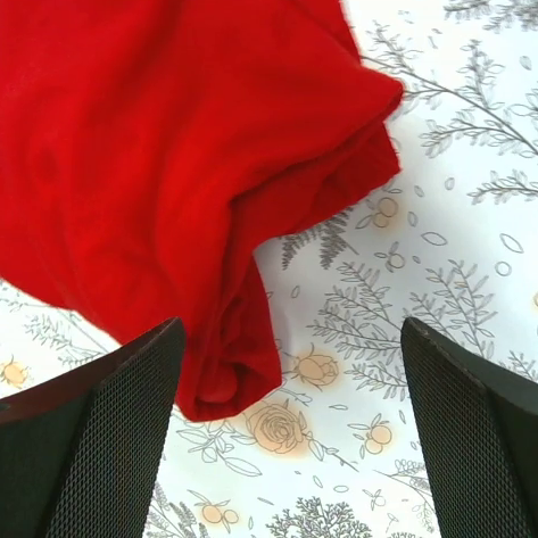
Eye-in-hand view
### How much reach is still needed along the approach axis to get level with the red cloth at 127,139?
6.4 centimetres.

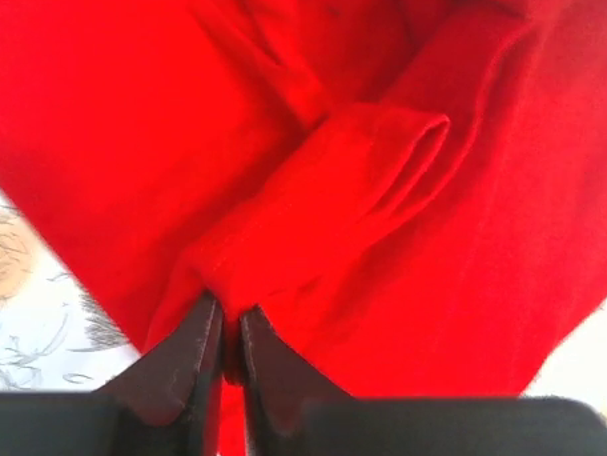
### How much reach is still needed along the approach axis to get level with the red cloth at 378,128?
4.1 centimetres.

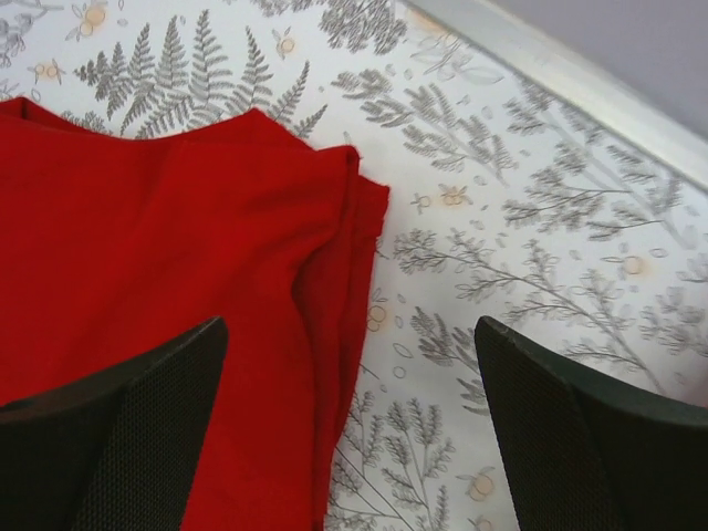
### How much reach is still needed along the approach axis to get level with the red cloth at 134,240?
7.4 centimetres.

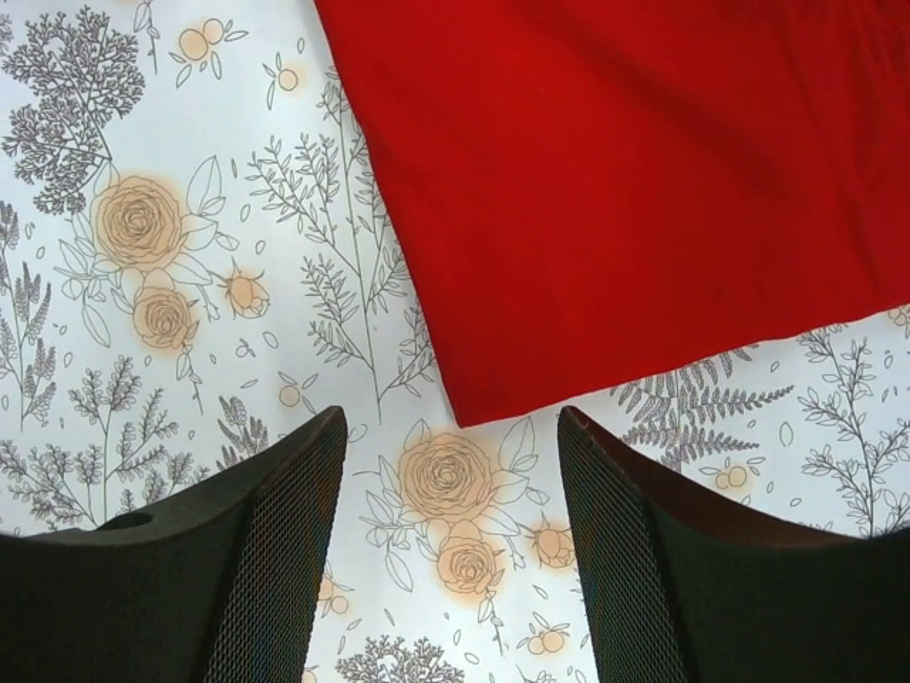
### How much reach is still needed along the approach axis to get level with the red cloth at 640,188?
11.0 centimetres.

